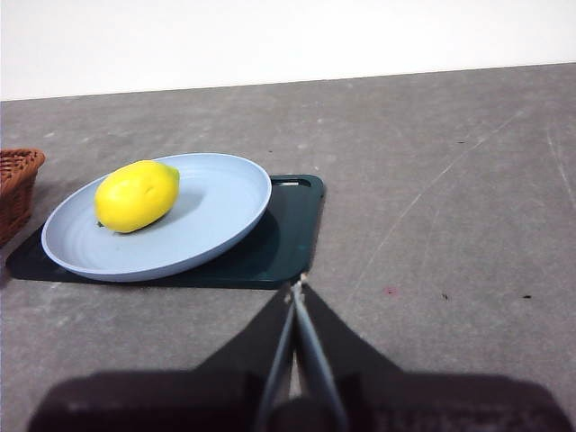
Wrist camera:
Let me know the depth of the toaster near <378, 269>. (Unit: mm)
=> I can't tell, because I don't see any toaster.
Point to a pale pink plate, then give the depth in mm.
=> I can't spot any pale pink plate.
For this photo, is the spot at <57, 138> or the plate near <217, 217> closer to the camera?
=> the plate near <217, 217>
